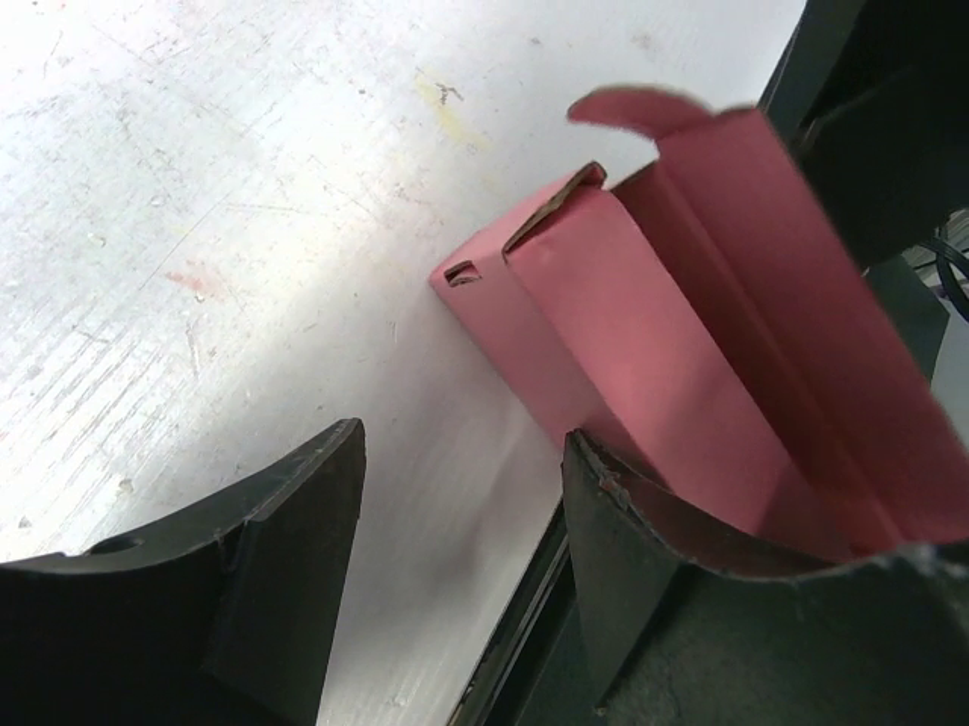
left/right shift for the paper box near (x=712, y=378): 0.051 m right
